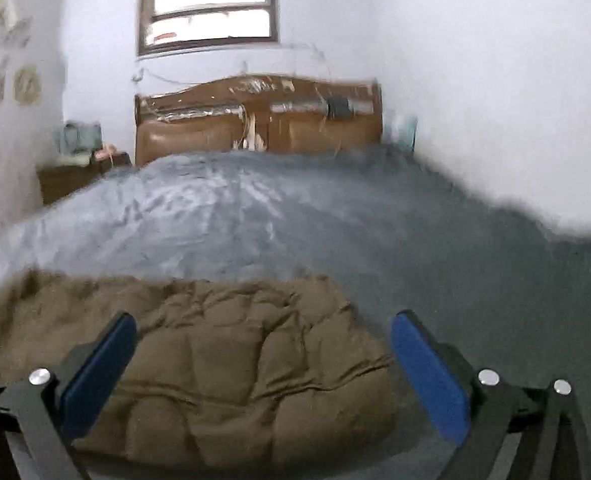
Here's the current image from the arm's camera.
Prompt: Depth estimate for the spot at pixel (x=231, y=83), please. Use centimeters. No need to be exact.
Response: 194 cm

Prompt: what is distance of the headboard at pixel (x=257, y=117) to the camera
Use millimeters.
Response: 1978 mm

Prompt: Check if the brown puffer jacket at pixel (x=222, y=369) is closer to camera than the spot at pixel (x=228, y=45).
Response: Yep

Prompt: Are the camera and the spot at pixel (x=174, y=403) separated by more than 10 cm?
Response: Yep

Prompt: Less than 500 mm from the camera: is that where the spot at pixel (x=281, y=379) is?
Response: Yep

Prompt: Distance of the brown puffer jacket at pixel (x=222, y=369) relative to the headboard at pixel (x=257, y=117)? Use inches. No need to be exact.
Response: 77 in

